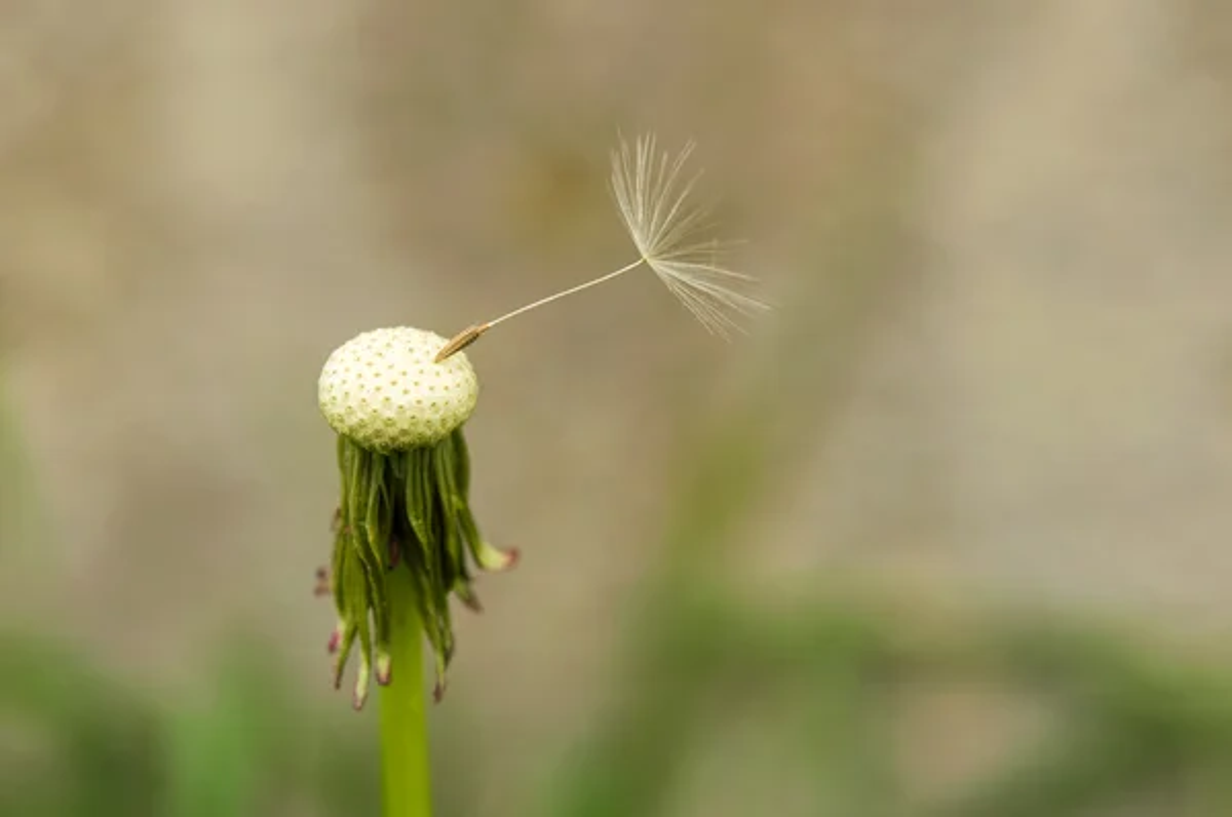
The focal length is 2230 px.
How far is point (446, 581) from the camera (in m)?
0.12
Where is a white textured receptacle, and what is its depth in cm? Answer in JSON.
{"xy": [397, 388], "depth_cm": 11.2}
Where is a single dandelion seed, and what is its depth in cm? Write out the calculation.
Location: (658, 243)
Edge pixels: (436, 358), (707, 226)
Span in pixels = √((707 - 436)² + (358 - 226)²) = 301 px
Actual span ≈ 1.9 cm
Depth = focal length · actual span / span in pixels = 2230 · 1.9 / 301 = 14.1 cm
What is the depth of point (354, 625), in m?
0.12
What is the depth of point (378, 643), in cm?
12.0
